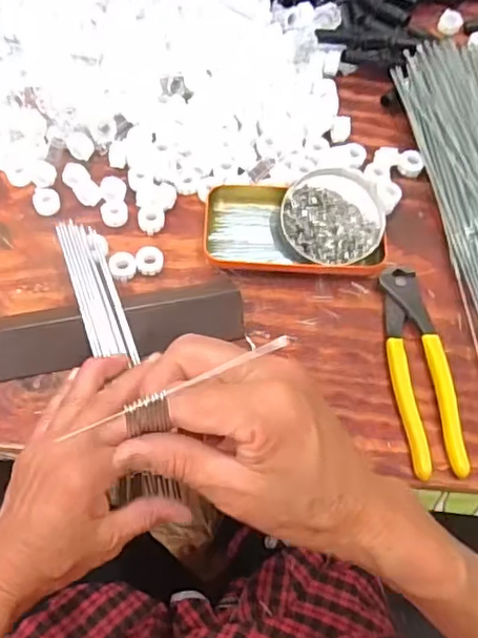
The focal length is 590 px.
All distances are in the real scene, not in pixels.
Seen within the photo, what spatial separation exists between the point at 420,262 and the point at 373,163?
0.102m

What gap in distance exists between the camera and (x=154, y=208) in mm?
503

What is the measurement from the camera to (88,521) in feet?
1.132

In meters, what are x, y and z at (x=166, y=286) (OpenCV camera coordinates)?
(-0.060, -0.025, 0.485)

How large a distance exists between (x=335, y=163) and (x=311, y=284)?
0.388ft

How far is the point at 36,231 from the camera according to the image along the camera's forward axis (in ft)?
1.626

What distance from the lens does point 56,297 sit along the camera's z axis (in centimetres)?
47.2

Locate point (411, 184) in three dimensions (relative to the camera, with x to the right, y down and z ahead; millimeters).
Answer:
(148, -115, 552)

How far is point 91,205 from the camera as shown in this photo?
507 millimetres

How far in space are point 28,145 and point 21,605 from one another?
0.384 meters

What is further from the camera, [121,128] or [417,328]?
[121,128]

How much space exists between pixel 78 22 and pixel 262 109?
0.639ft

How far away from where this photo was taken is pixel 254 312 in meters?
0.481

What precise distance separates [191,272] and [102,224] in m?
0.087

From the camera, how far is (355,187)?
1.664 ft

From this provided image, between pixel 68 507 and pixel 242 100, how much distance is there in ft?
1.273

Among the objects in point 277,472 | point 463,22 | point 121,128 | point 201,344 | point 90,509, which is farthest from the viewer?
point 463,22

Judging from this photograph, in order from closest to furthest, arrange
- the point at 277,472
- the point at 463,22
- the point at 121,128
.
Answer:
the point at 277,472 < the point at 121,128 < the point at 463,22

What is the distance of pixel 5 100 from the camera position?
540mm

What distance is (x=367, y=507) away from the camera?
0.274 metres

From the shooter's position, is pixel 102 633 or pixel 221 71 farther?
pixel 221 71

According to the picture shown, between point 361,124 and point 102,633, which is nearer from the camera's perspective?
point 102,633

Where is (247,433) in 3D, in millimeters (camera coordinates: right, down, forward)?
(3, 51, 259)
